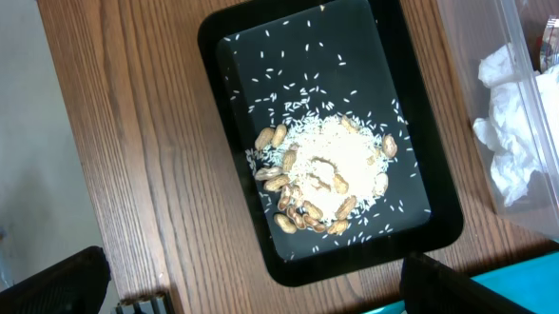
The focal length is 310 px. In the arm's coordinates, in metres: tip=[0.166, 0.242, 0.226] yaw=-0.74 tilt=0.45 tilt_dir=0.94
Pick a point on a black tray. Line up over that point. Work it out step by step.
Black tray: pixel (380, 60)
Spot straight below the gripper: (265, 184)
Gap right in the image ~ 0.116 m
Gap up in the image ~ 0.129 m
Image right, in the arm's axes = (cos(yaw), sin(yaw)) = (cos(-0.74), sin(-0.74)) = (0.738, -0.674)
Image up, in the arm's axes = (-sin(yaw), cos(yaw)) = (0.674, 0.738)
Move = gap right * image right + gap up * image up = 0.116 * (0.738, -0.674) + 0.129 * (0.674, 0.738) = (0.173, 0.017) m
Goal = tip + move = (0.166, 0.242) + (0.173, 0.017) = (0.339, 0.259) m
Length of the move = sqrt(0.173**2 + 0.017**2) = 0.174 m
Already lined up (within 0.02 m)? 0.174 >= 0.02, so no
